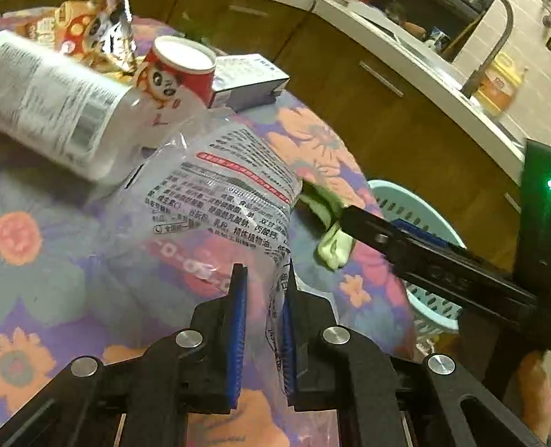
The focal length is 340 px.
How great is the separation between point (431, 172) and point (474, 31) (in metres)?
0.742

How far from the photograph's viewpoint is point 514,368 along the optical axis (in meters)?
0.150

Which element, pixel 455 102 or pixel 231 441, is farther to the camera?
pixel 455 102

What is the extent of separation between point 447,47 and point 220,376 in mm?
1429

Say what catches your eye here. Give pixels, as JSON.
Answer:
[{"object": "clear plastic bag", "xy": [221, 199]}]

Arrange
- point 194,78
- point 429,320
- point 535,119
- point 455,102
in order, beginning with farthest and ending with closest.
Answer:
point 535,119, point 455,102, point 429,320, point 194,78

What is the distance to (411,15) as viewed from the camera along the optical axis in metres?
1.147

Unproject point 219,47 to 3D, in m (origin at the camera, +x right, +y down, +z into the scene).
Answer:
(-0.127, -0.395, 0.685)

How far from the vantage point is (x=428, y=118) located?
2.434ft

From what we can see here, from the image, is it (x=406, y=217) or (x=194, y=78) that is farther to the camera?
(x=406, y=217)

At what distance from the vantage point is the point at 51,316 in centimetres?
14.1

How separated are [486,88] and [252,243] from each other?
1262 millimetres

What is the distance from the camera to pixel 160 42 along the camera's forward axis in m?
0.207

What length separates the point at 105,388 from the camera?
0.065 metres

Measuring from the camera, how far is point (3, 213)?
154 mm

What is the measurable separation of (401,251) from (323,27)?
837 millimetres

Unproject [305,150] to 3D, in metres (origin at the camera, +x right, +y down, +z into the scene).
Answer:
(0.032, -0.077, 0.353)

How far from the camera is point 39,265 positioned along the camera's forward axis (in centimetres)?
15.2
